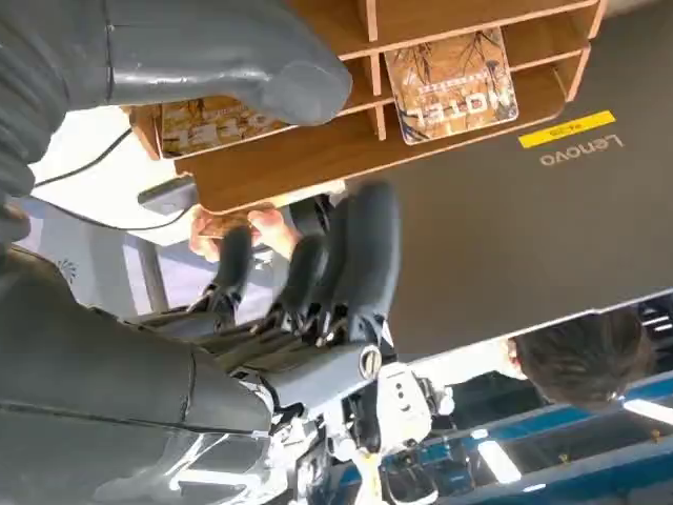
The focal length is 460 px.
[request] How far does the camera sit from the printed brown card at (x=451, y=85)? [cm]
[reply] 21.0
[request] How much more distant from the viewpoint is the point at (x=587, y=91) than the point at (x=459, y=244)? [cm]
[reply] 5.4
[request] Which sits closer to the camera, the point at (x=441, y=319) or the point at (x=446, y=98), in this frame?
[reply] point at (x=446, y=98)
